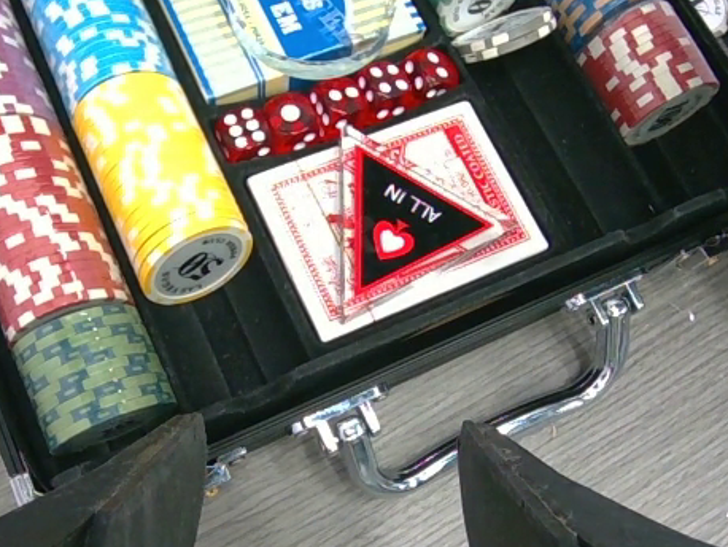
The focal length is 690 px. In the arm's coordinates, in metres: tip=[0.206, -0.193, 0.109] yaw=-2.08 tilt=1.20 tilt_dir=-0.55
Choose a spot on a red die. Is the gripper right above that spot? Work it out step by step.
Red die: pixel (240, 132)
Going straight down, the gripper lands at: (299, 492)
Offset right in the picture ≈ -0.025 m
Offset up in the picture ≈ 0.120 m
Picture right, in the arm's axes = (cos(yaw), sin(yaw)) = (cos(-2.08), sin(-2.08)) = (-0.487, -0.873)
Picture up, in the arm's axes = (-sin(yaw), cos(yaw)) = (0.873, -0.487)
Move = offset right × picture right + offset up × picture up = -0.025 × (-0.487, -0.873) + 0.120 × (0.873, -0.487) = (0.117, -0.037) m
Target = tip + move = (0.206, -0.193) + (0.117, -0.037) = (0.323, -0.230) m
Distance to move = √(0.117² + (-0.037)²) = 0.123 m
Lined up (within 0.02 m)? 0.123 ≥ 0.02, so no
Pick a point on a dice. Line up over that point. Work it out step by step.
Dice: pixel (293, 120)
Going straight down, the gripper lands at: (299, 492)
Offset right in the picture ≈ -0.006 m
Offset up in the picture ≈ 0.128 m
Picture right, in the arm's axes = (cos(yaw), sin(yaw)) = (cos(-2.08), sin(-2.08)) = (-0.487, -0.873)
Picture up, in the arm's axes = (-sin(yaw), cos(yaw)) = (0.873, -0.487)
Move = offset right × picture right + offset up × picture up = -0.006 × (-0.487, -0.873) + 0.128 × (0.873, -0.487) = (0.115, -0.057) m
Target = tip + move = (0.206, -0.193) + (0.115, -0.057) = (0.321, -0.250) m
Distance to move = √(0.115² + (-0.057)²) = 0.128 m
Lined up to begin with (within 0.02 m)? 0.128 ≥ 0.02, so no
